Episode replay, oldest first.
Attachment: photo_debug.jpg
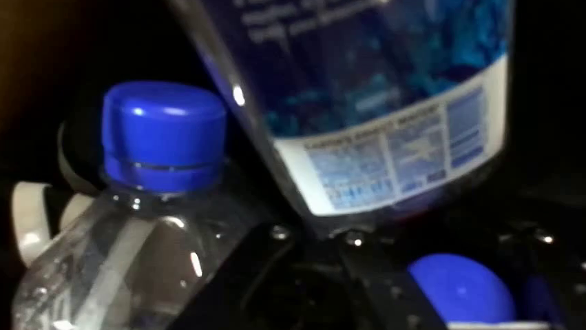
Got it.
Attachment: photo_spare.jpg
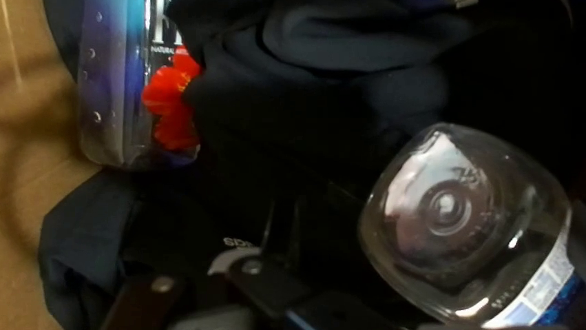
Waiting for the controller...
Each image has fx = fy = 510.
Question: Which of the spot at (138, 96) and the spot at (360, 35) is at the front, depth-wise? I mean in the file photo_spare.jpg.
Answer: the spot at (360, 35)

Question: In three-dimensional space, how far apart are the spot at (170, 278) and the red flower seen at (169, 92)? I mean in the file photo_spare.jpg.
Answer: approx. 20.5 centimetres

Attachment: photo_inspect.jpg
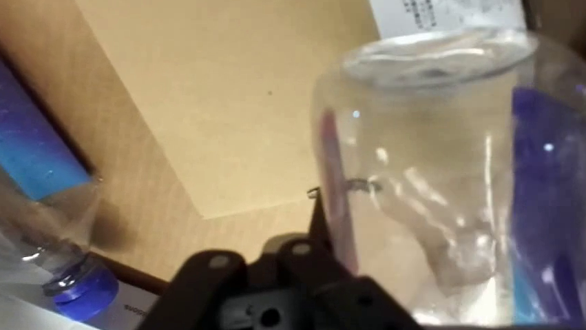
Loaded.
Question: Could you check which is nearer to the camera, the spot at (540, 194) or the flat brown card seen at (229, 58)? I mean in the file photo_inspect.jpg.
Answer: the spot at (540, 194)

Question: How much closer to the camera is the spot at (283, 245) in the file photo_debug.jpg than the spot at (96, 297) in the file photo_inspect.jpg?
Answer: 16.2 centimetres

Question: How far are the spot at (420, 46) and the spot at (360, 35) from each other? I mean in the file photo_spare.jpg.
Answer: approx. 2.6 centimetres

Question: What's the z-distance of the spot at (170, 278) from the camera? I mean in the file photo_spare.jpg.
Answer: approx. 11.1 centimetres

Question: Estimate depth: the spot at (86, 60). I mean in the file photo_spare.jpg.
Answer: approx. 30.6 centimetres

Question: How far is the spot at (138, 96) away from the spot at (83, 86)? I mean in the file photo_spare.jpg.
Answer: approx. 3.8 centimetres

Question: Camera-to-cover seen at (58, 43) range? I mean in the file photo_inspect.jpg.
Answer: approx. 25.1 centimetres

